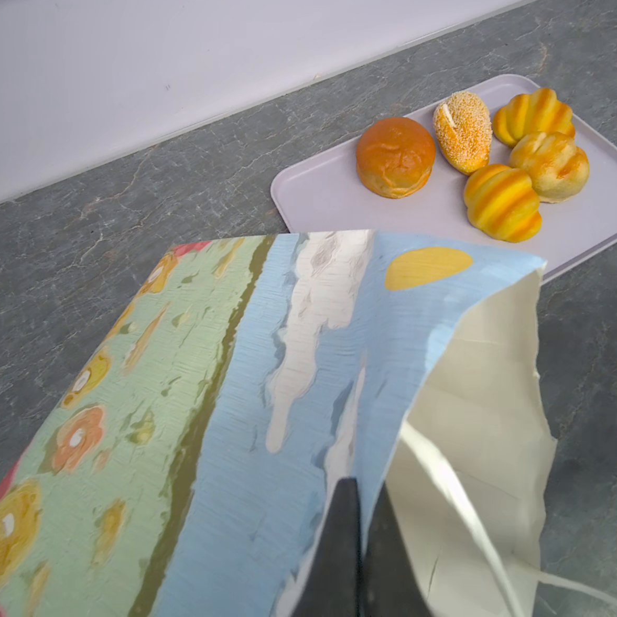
Q1. Could you tell me whether the round brown bun located at (397, 143) would fit into a gap 0.11 m wide? (Y/N)
A1. Y.

Q2. Seen from the camera, which is farther off, the paper bag located at (282, 423) or the tray located at (321, 196)?
A2. The tray.

Q3. How much distance separates the camera from the round brown bun located at (397, 143)?
A3. 0.389 m.

